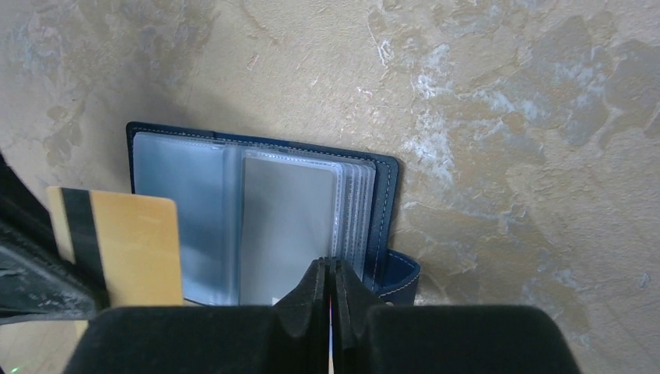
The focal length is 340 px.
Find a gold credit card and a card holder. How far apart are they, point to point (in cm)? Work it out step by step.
Gold credit card: pixel (115, 230), depth: about 14.2 cm
Card holder: pixel (285, 202), depth: about 16.1 cm
Offset across the image: about 7.0 cm
Depth offset = 16.1 - 14.2 = 1.9 cm
Total distance = sqrt(offset across the image^2 + depth offset^2) = sqrt(7.0^2 + 1.9^2) = 7.3 cm
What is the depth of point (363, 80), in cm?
15.2
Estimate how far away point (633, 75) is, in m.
0.11
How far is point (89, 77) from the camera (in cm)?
23.8
